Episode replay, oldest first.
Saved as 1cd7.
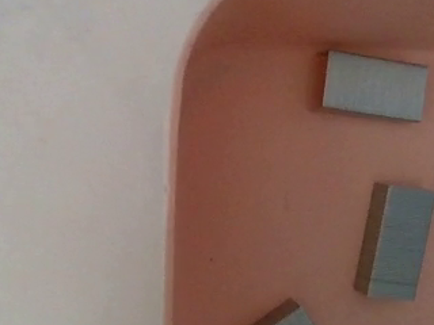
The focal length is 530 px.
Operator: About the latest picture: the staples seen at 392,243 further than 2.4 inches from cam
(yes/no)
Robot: yes
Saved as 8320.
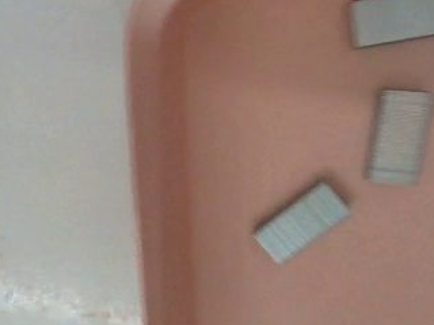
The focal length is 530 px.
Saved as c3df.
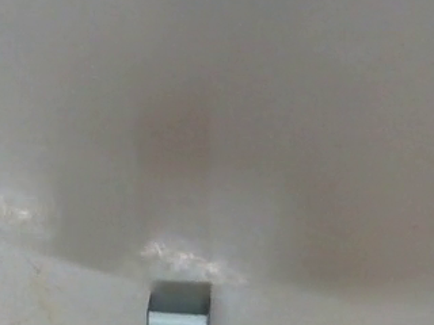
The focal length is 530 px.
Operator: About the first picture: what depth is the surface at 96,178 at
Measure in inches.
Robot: 5.9 inches
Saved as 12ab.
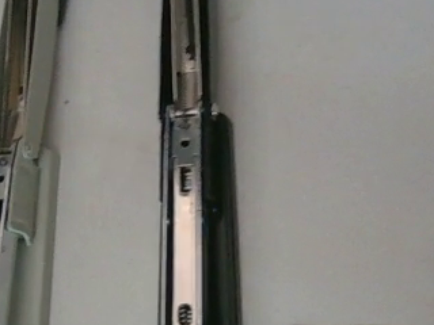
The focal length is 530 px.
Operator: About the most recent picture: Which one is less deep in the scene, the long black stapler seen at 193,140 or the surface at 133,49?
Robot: the long black stapler seen at 193,140
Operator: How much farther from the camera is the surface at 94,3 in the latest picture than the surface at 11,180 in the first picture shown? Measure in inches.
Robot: 5.7 inches
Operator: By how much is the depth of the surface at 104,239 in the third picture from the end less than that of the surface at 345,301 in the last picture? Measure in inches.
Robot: 1.8 inches
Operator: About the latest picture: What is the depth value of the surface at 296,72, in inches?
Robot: 10.0 inches
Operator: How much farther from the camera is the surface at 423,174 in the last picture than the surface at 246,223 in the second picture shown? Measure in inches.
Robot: 2.3 inches
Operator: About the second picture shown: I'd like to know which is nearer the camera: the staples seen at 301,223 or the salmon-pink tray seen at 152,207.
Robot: the salmon-pink tray
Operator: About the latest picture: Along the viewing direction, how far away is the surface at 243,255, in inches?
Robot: 9.1 inches
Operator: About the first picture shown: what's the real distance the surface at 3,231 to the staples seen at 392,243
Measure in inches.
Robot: 4.2 inches
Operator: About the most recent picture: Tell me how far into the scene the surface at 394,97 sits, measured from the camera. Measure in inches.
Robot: 9.4 inches
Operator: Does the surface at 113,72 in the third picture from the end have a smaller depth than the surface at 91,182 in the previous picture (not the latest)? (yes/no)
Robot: no
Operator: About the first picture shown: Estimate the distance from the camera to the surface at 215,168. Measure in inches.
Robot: 5.4 inches
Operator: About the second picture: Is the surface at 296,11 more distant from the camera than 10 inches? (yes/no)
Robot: no
